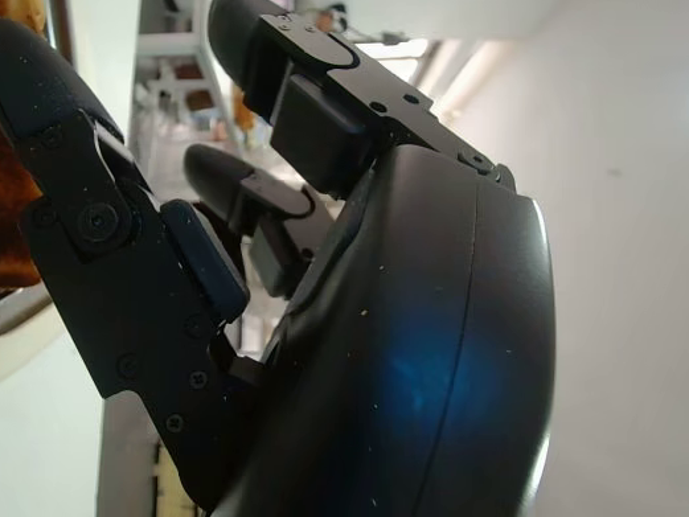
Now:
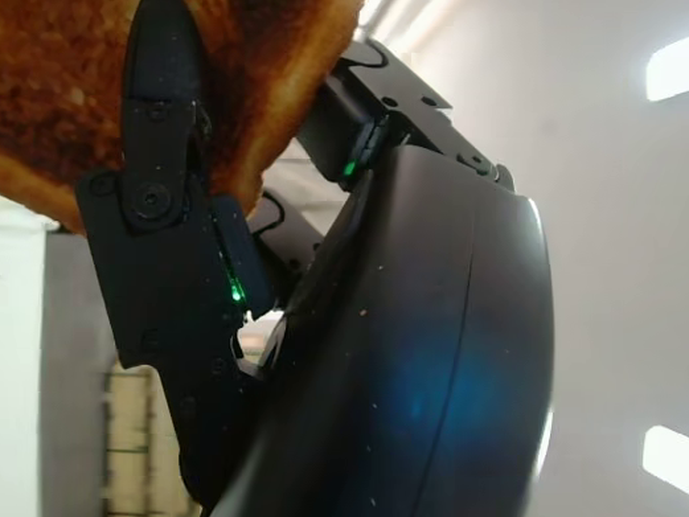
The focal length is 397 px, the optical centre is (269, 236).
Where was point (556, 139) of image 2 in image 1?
[622, 184]
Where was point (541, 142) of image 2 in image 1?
[606, 188]
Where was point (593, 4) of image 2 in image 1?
[639, 48]
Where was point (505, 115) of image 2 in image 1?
[562, 163]
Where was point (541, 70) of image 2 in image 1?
[594, 116]
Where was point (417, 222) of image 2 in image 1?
on the gripper
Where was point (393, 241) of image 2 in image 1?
on the gripper
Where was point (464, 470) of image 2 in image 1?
on the gripper
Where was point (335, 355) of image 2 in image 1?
on the gripper
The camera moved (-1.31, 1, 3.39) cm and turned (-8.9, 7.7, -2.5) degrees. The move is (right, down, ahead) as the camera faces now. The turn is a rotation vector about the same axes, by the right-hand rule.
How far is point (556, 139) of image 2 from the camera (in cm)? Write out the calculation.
Match in image 1: (622, 184)
Lens distortion: small
Corrected for the turn = (622, 184) rotated by (8.9, -7.7, 2.5) degrees = (547, 142)
Shift in x = 547 - 556 = -9 px, too small to triangulate
Depth by eye ≈ 256.0 cm
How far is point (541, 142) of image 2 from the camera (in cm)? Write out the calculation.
Match in image 1: (606, 188)
Lens distortion: small
Corrected for the turn = (606, 188) rotated by (8.9, -7.7, 2.5) degrees = (533, 144)
Shift in x = 533 - 541 = -8 px, too small to triangulate
Depth by eye ≈ 264.4 cm
